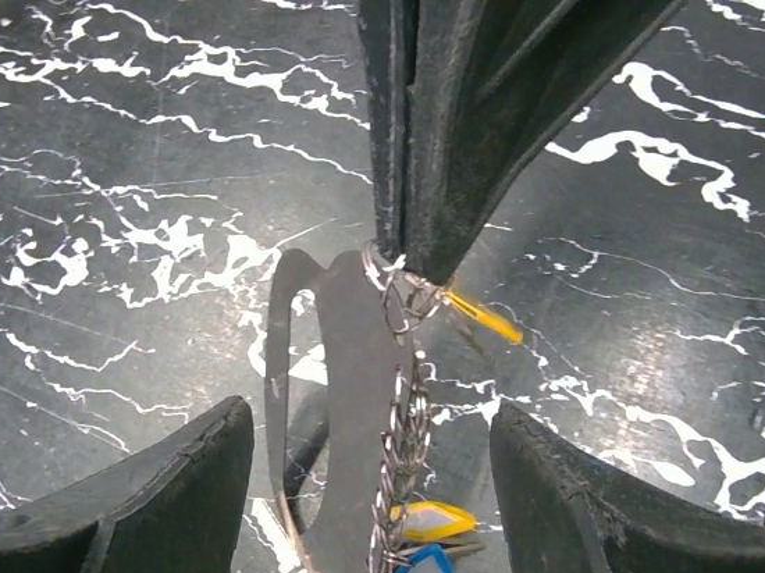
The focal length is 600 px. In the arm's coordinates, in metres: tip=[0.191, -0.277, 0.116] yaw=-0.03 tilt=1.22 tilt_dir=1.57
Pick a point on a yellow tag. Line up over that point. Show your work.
Yellow tag: pixel (436, 520)
Going straight down, the gripper lands at: (368, 411)
Gap right in the image ≈ 0.017 m
Gap up in the image ≈ -0.022 m
Image right, in the arm's axes = (cos(yaw), sin(yaw)) = (cos(-0.03), sin(-0.03)) = (1.000, -0.030)
Image up, in the arm's axes = (-sin(yaw), cos(yaw)) = (0.030, 1.000)
Move = gap right × image right + gap up × image up = 0.017 × (1.000, -0.030) + (-0.022) × (0.030, 1.000) = (0.016, -0.023) m
Goal = tip + move = (0.191, -0.277) + (0.016, -0.023) = (0.207, -0.300) m
Distance to move = √(0.016² + (-0.023)²) = 0.028 m
Lined up to begin with (within 0.02 m)? 0.028 ≥ 0.02, so no
